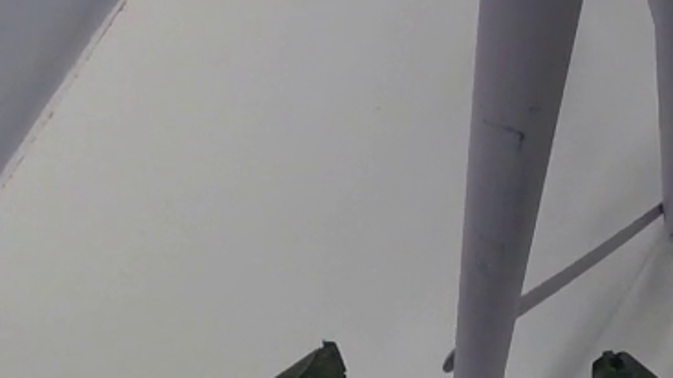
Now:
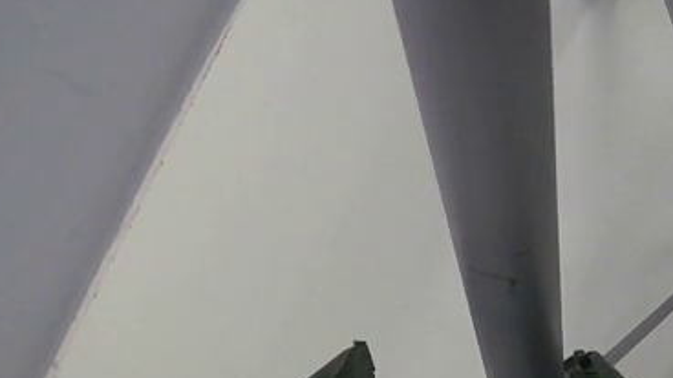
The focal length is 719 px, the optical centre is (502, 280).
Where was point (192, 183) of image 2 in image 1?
[77, 147]
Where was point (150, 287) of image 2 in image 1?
[23, 249]
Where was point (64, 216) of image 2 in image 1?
out of view
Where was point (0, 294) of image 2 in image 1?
out of view
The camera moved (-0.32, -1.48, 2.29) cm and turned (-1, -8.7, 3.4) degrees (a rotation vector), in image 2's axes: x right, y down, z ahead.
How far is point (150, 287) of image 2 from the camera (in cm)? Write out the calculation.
In image 1: (23, 249)
Lens distortion: small
Without the rotation = (23, 249) rotated by (1, 8.7, -3.4) degrees = (166, 263)
Disparity in y = 263 - 287 = -24 px
Pixels from centre = 263 - 280 = -17 px
Depth = (focal length * move down - pixels from centre * move ahead) / disparity = (719 * (-1.48) - (-17) * 2.29) / (-24) = (-1064.12 - (-38.93)) / (-24) = -1025.19 / (-24) = 42.7 cm
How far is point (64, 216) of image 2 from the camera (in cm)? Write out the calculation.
In image 1: out of view, so can't triangulate
Depth: about 41.5 cm
